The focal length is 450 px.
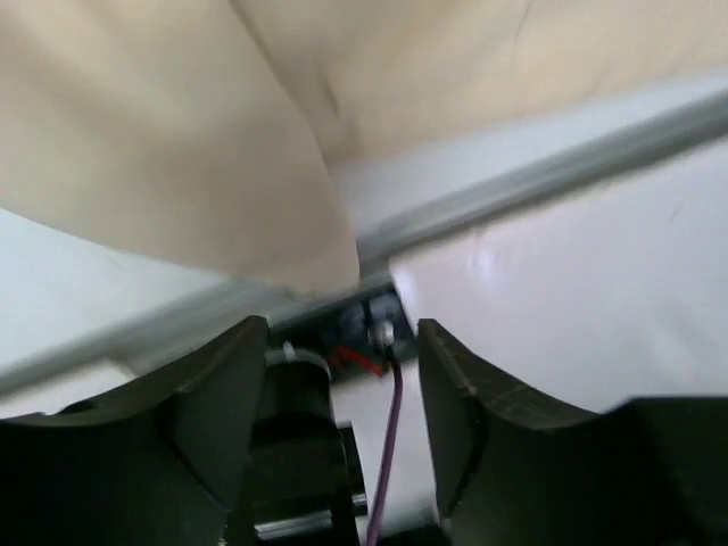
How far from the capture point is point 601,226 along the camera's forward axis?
291 mm

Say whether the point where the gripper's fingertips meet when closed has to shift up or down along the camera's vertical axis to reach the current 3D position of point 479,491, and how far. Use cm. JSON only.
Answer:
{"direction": "down", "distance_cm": 1.9}

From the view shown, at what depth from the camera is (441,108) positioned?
0.218 meters

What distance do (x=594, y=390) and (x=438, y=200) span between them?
0.329 metres

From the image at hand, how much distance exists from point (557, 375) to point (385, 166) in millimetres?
301

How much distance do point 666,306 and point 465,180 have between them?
242mm

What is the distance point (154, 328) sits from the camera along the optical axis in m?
0.301

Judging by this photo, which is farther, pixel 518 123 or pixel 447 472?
pixel 518 123

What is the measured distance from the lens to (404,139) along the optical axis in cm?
22.7

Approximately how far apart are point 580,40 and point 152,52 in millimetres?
189

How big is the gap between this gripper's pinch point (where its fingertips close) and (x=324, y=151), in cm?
11.2

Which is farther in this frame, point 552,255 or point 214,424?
point 552,255

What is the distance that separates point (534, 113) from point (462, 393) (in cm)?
19.0

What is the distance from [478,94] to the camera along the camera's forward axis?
0.215 meters

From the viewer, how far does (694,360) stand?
44.7 centimetres

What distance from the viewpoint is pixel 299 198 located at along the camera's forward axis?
23.9 cm

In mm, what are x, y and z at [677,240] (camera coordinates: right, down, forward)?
(228, -26, 313)

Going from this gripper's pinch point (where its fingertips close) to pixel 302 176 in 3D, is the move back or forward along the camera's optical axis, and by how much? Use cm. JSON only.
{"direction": "forward", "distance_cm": 8.1}

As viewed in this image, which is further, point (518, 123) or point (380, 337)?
point (380, 337)

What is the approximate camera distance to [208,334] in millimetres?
318

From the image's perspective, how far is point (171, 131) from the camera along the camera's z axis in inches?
8.04

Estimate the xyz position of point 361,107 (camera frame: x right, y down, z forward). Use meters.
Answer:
(0.003, -0.081, 0.212)

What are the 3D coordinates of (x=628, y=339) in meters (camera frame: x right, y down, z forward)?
(0.246, 0.056, 0.398)

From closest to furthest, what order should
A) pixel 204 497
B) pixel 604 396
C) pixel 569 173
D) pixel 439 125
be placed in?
1. pixel 204 497
2. pixel 439 125
3. pixel 569 173
4. pixel 604 396

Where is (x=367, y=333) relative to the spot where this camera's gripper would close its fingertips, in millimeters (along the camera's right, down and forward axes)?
(15, 25, 184)

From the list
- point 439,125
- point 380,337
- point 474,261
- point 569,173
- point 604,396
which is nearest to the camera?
point 439,125

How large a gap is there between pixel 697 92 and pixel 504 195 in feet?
0.358
